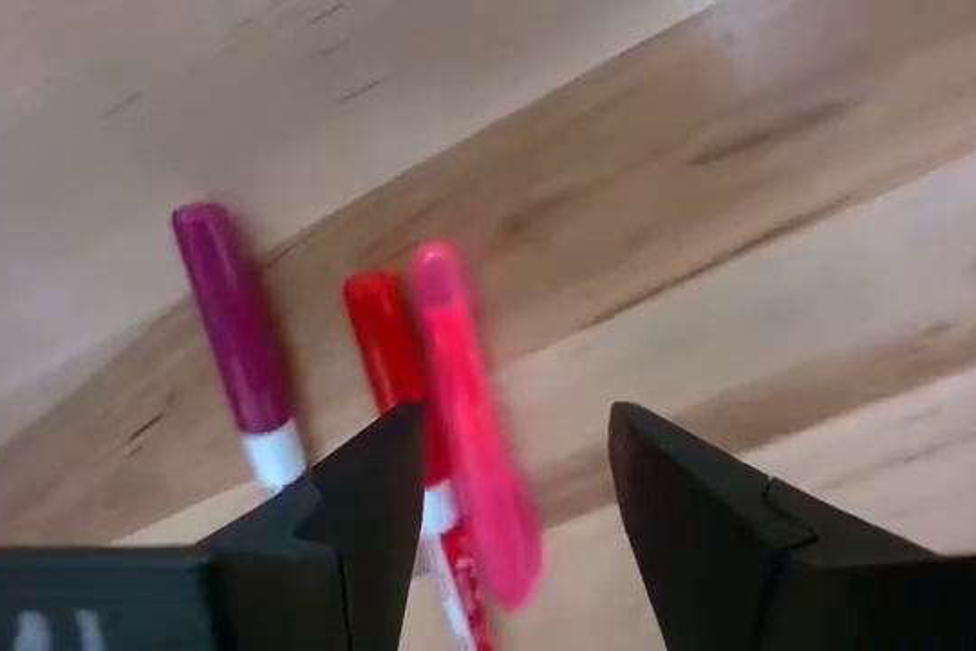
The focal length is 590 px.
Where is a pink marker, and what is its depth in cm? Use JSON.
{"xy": [226, 290], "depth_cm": 11.4}
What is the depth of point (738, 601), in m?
0.066
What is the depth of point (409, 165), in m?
0.109
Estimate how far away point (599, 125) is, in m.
0.105
